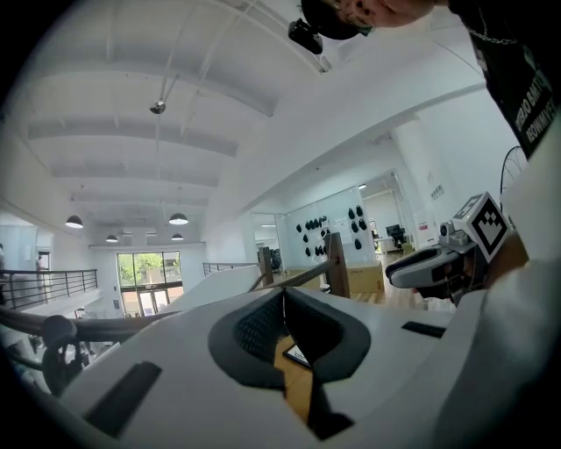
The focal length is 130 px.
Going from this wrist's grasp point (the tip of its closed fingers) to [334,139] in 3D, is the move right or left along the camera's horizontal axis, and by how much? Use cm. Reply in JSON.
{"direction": "right", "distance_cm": 55.1}

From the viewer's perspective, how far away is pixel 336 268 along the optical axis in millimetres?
1275

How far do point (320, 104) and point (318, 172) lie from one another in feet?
7.199

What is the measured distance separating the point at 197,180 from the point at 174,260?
3658mm

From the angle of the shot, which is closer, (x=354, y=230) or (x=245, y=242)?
(x=354, y=230)

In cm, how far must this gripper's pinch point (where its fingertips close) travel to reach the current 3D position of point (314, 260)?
378.3

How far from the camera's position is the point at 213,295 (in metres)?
1.650

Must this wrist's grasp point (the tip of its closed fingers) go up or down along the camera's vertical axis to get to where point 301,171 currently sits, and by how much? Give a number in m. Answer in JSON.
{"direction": "up", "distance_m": 0.738}

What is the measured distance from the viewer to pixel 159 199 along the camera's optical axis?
11.535ft

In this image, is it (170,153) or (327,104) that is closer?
(327,104)

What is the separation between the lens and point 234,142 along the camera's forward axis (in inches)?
109.16

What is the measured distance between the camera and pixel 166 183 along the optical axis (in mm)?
3051

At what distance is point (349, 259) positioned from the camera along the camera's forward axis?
2.955 meters

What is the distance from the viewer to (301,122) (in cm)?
154.3

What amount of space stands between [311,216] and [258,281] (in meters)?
2.352

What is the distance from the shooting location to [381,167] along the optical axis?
2399mm

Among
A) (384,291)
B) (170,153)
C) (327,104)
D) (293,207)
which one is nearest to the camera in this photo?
(327,104)

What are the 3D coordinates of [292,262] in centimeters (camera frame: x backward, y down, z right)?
(-416.2, 126.0, 31.8)

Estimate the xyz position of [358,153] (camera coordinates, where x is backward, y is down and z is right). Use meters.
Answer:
(-2.717, -1.672, 1.809)

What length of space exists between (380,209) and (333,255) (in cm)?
565.5

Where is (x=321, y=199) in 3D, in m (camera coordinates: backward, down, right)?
(-3.504, -0.657, 1.056)

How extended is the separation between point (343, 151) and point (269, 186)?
3.786 feet

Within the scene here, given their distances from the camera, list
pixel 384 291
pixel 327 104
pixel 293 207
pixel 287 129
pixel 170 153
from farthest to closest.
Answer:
pixel 293 207 > pixel 170 153 > pixel 384 291 > pixel 287 129 > pixel 327 104

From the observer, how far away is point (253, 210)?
3649 mm

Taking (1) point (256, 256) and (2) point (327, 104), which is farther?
(1) point (256, 256)

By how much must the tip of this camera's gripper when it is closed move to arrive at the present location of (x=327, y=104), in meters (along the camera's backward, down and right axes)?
(-1.136, -1.498, 0.537)

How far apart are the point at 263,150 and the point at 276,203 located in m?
2.113
